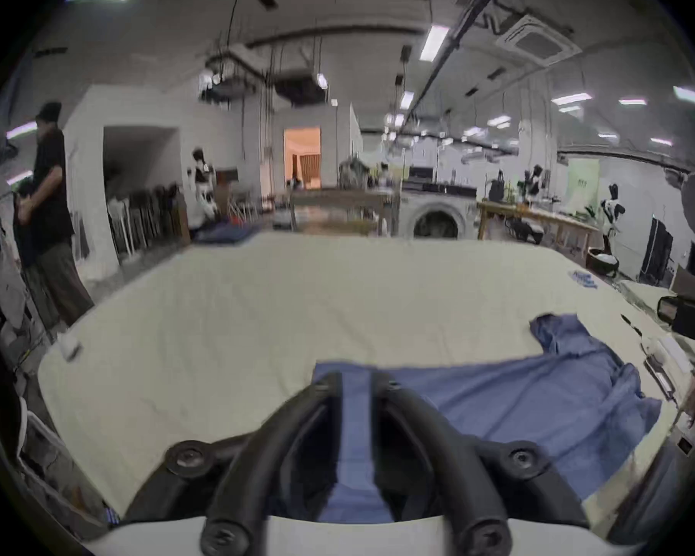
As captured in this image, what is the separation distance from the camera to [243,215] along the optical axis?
4.126 meters

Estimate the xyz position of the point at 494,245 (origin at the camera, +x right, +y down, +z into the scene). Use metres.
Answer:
(0.763, -0.168, 0.959)

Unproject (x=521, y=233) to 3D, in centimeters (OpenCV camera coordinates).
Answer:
(339.5, -86.3, 333.5)

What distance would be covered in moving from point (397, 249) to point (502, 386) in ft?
2.166

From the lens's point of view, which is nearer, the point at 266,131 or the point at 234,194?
the point at 234,194

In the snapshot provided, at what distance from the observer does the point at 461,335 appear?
0.390m

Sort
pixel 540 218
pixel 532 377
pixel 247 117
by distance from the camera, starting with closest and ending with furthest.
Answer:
pixel 532 377
pixel 540 218
pixel 247 117

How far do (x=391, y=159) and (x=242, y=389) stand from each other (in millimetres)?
8502

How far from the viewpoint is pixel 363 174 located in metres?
1.628

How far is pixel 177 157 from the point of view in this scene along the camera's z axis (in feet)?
10.699

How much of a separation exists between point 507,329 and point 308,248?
2.375 ft

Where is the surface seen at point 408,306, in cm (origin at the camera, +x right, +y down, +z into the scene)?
(14.1, 6.6, 48.7)

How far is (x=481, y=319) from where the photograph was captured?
431mm

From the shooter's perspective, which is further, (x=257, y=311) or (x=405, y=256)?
(x=405, y=256)

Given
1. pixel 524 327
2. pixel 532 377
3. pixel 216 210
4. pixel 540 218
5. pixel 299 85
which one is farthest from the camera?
pixel 299 85

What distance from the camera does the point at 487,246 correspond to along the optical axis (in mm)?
937

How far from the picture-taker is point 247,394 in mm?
269

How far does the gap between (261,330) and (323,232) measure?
1371 millimetres

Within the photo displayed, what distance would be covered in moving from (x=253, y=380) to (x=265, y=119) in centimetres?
691.0

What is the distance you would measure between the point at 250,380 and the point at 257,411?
58mm

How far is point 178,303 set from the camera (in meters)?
0.454

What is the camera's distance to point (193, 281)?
560 millimetres

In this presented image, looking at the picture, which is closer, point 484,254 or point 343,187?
point 484,254
